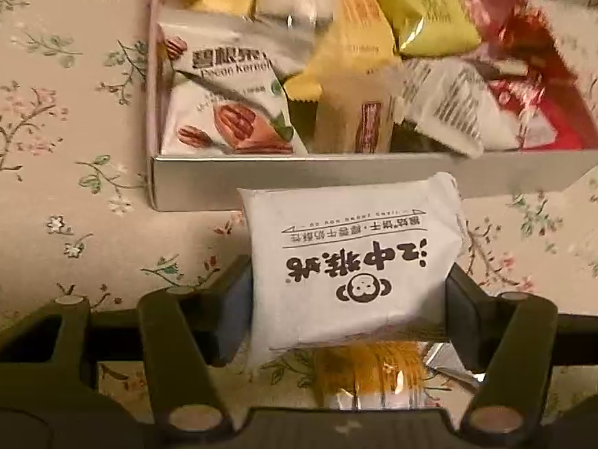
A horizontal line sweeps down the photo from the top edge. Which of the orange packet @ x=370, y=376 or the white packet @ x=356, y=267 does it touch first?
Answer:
the white packet
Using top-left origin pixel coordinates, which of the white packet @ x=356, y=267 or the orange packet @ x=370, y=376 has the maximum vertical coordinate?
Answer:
the orange packet
